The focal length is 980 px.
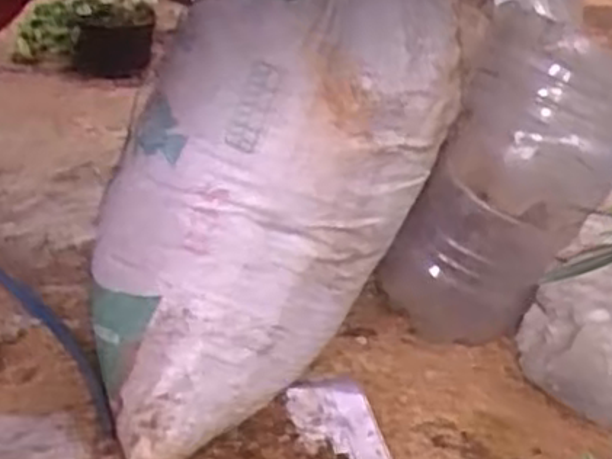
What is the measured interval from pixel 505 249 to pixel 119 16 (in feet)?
3.118

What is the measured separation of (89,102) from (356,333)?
698mm

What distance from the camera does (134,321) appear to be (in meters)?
1.152

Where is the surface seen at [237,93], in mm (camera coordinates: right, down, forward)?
(-73, -146, 1057)

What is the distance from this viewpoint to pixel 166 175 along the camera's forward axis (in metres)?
1.112

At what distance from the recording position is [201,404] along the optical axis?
3.670ft

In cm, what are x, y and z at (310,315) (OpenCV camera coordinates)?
(0.6, 10.2, 117.6)

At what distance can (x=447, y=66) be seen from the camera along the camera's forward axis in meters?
1.081

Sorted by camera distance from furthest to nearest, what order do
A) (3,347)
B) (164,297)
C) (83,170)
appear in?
1. (83,170)
2. (3,347)
3. (164,297)

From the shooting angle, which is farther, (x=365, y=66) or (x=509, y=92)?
(x=509, y=92)

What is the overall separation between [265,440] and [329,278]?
0.211m

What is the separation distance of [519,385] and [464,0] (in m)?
0.522

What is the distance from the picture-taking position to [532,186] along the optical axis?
1175 mm

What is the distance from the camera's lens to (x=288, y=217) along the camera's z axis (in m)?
1.102

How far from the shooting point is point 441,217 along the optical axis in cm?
124.6

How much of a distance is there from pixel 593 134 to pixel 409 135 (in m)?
0.259

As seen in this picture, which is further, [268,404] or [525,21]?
[268,404]

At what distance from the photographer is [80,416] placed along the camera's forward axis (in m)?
1.201

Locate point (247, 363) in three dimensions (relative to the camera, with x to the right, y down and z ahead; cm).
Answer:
(-6.7, 15.7, 116.8)

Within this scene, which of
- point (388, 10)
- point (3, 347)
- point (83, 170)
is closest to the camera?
point (388, 10)

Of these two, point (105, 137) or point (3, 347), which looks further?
point (105, 137)

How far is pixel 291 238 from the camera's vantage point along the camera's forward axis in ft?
3.680

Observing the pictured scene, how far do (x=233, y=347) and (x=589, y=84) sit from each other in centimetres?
53.6
